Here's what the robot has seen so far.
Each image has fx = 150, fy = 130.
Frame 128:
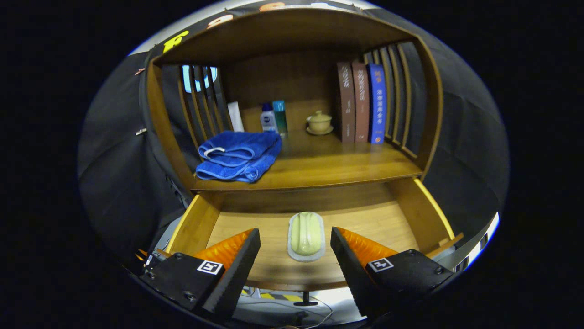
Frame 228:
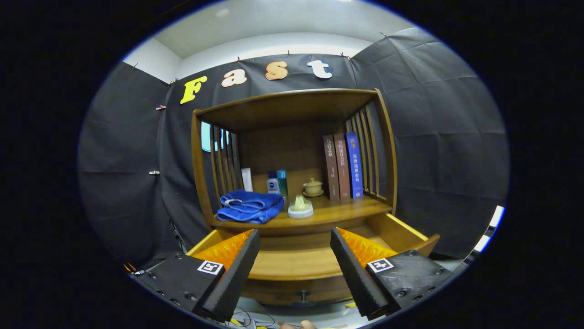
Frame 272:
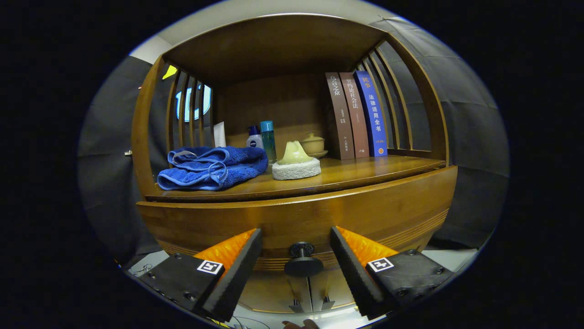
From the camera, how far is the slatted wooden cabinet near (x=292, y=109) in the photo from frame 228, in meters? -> 0.459 m.
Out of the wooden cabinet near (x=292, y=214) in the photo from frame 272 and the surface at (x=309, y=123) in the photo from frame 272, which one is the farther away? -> The surface at (x=309, y=123) in the photo from frame 272.
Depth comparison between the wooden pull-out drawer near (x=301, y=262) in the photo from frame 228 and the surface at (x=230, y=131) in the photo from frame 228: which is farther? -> The surface at (x=230, y=131) in the photo from frame 228.
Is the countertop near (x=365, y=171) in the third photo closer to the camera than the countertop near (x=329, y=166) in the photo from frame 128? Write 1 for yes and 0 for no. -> 1
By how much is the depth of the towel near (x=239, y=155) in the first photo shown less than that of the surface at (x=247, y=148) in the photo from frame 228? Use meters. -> 0.393 m.
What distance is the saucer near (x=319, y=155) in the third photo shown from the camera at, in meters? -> 0.402 m.
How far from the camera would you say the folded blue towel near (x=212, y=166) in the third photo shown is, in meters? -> 0.185 m.
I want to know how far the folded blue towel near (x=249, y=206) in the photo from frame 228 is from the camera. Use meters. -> 0.413 m.
